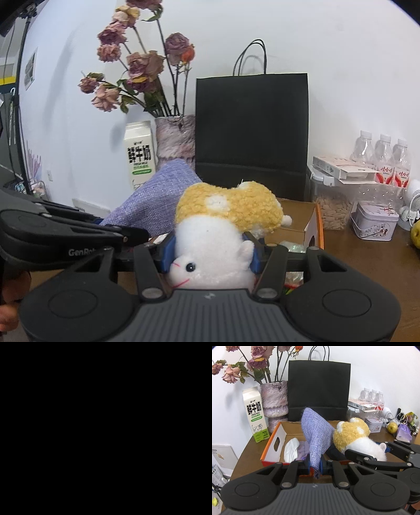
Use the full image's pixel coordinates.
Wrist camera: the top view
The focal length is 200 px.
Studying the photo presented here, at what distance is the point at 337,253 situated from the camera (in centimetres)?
29.7

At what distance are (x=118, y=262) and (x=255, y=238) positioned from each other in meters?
0.08

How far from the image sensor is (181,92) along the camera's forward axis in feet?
1.69

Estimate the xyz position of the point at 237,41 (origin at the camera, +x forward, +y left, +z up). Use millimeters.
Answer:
(411, -72, 398)

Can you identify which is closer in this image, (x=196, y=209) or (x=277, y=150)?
(x=196, y=209)

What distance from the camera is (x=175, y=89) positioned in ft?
1.27

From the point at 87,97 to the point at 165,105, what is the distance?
578 mm

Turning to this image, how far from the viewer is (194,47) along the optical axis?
458 mm

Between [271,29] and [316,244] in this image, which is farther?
[271,29]

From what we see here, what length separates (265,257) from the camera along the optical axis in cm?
9.7

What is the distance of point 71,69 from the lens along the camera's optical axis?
0.69m

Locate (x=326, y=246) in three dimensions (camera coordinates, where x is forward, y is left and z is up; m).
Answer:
(0.324, -0.224, -0.111)

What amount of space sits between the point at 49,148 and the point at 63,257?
145.9 centimetres

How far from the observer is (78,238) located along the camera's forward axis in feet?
0.26

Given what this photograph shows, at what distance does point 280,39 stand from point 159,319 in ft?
1.85

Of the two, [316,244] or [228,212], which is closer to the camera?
[228,212]

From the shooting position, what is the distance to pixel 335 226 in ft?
1.20
